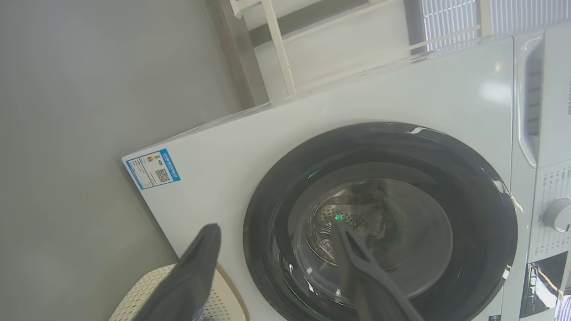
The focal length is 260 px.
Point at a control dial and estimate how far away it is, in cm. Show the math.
Location: (561, 214)
Opposite edges: (557, 231), (568, 198)
Apparent size = sqrt((568 - 557)^2 + (231 - 198)^2) = 35 px
Actual size: about 5.8 cm
Distance = focal length * actual size / apparent size = 260 * 5.8 / 35 = 43.1 cm
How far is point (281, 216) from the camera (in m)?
0.46
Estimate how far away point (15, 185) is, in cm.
36.2
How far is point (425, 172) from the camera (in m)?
0.38
